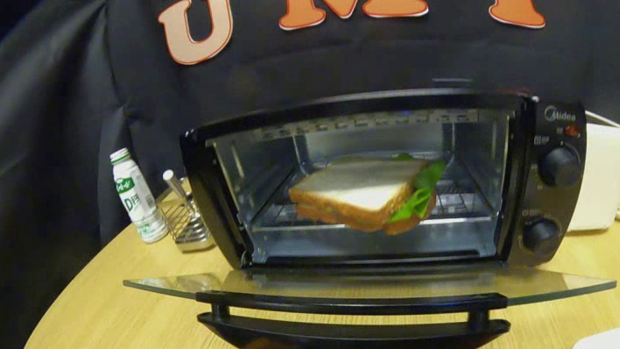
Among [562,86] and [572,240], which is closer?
[572,240]

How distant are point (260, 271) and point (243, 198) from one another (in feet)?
0.273

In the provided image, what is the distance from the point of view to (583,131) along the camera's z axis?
13.7 centimetres

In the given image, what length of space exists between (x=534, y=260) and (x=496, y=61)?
54.1 centimetres

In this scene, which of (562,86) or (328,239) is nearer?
(328,239)

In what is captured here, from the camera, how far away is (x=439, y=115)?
18.0cm

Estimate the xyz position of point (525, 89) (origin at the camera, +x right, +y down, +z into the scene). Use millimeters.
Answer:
(476, -261, 500)

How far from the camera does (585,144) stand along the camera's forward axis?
13.9 centimetres

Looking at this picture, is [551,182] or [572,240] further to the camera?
[572,240]

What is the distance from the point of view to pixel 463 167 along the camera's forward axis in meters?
0.321

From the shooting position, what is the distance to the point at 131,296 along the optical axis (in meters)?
0.314

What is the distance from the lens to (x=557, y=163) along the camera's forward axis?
0.147 meters

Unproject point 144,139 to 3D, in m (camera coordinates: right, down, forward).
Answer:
(-0.557, -0.160, 0.847)

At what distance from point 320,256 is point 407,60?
20.77 inches

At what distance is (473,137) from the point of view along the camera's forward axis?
274 mm

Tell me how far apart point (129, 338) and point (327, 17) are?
754 mm

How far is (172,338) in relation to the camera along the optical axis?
0.234 meters
